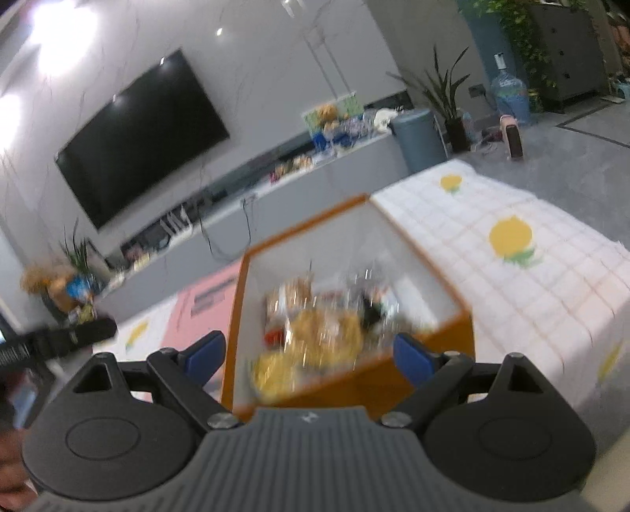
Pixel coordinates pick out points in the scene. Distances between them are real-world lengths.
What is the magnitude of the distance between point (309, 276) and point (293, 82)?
1543mm

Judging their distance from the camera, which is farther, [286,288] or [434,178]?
[434,178]

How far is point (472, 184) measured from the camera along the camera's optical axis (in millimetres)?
527

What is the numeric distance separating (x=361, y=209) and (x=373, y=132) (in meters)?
1.397

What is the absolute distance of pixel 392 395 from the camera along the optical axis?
0.209m

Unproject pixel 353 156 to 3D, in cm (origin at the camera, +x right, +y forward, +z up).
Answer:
(23.4, 155.9, 59.8)

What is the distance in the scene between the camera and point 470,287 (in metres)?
0.337

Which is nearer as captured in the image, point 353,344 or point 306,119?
point 353,344

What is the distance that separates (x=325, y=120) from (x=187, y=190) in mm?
981

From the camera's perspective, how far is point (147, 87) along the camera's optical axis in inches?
51.91

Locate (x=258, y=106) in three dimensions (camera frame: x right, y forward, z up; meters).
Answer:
(-0.318, 1.581, 0.954)

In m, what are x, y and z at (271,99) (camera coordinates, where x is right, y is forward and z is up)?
(-0.238, 1.573, 0.997)

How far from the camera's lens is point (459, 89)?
5.388 feet

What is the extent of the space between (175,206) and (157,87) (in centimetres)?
80.5

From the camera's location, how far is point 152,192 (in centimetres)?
171.6

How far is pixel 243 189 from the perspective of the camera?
1.845 metres

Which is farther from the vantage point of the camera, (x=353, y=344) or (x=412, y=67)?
(x=412, y=67)

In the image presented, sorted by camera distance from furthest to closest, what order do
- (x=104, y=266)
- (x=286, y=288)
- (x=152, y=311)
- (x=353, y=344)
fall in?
(x=104, y=266) > (x=152, y=311) > (x=286, y=288) > (x=353, y=344)

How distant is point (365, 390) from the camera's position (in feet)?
0.663

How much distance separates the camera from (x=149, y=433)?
48 mm

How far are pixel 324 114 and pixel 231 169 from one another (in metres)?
0.674

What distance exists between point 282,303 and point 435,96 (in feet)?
6.304

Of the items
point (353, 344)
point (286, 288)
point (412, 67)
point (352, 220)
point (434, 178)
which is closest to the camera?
point (353, 344)
